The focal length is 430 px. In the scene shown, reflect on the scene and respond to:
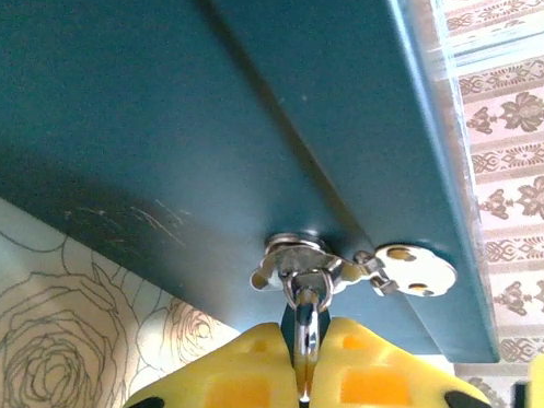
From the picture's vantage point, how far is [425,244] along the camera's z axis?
72 mm

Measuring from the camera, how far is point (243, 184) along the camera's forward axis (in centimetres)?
6.4

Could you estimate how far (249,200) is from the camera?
0.07 metres

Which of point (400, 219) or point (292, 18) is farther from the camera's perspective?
point (400, 219)

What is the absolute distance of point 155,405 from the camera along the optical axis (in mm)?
63

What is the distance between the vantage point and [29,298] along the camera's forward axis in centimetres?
8.0

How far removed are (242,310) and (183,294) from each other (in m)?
0.02

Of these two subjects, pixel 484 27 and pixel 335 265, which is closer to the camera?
pixel 335 265

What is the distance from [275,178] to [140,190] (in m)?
0.02

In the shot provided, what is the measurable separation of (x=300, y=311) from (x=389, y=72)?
47 millimetres

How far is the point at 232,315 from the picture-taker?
122mm

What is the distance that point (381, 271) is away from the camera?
0.08 m

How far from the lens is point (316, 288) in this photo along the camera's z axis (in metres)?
0.08

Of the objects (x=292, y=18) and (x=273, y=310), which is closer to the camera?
(x=292, y=18)

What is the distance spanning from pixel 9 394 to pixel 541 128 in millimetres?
736

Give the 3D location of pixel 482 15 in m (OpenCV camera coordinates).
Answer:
(0.322, -0.288, 0.623)

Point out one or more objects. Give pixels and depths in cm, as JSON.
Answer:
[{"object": "silver metal latch", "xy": [297, 253], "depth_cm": 7.5}, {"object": "tiny dark metal padlock", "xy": [308, 312], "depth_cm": 7.6}]

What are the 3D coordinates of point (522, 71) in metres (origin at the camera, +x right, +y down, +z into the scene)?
(0.407, -0.215, 0.660)
